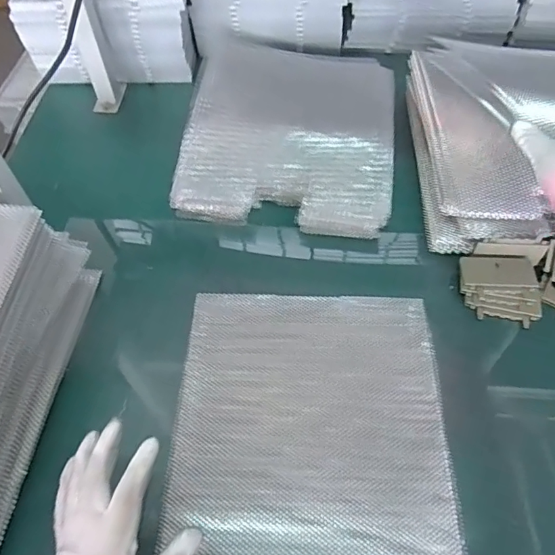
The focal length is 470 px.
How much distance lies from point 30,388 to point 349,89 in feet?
1.834

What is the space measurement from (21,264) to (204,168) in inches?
10.43

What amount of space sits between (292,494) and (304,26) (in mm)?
715

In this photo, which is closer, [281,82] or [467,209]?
[467,209]

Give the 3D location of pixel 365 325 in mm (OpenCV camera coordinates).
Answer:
(102, 56, 553)

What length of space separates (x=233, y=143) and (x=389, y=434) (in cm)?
41.2

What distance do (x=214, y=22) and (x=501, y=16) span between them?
1.583 ft

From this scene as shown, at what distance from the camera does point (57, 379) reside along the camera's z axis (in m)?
0.508

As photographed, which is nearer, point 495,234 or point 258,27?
point 495,234

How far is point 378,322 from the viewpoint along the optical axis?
554 millimetres

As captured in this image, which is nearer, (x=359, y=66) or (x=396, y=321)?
(x=396, y=321)

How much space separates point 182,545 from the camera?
355mm

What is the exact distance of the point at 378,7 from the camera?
789 mm

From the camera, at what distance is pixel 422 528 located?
43.8cm

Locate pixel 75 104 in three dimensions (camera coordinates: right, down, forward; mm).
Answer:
(-330, -282, 774)

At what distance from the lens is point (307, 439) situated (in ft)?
1.592

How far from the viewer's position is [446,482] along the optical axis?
459mm

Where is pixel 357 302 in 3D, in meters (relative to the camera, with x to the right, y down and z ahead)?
(0.097, 0.030, 0.573)

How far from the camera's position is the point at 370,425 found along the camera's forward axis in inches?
19.46

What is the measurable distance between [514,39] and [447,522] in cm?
78.2

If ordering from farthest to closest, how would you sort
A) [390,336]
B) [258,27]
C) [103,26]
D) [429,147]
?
[258,27] → [103,26] → [429,147] → [390,336]

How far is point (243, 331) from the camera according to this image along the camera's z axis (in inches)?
21.64

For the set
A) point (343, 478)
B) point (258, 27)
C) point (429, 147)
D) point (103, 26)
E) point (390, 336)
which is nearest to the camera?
point (343, 478)
